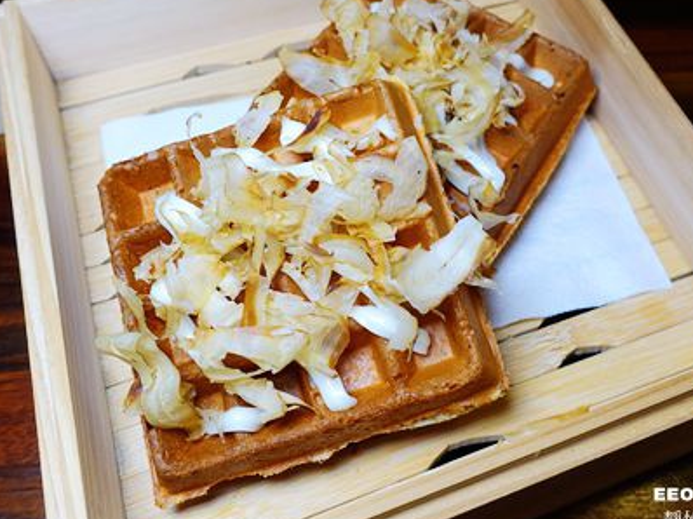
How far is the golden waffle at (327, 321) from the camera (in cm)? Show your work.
Edges: (101, 349), (481, 225)
Real span ≈ 13.5 cm
Span in the image = √((481 − 101)² + (349 − 225)²) = 400 px
Focal length ≈ 750 px
Depth = focal length × real span ÷ span in the image = 750 × 13.5 ÷ 400 = 25.3 cm
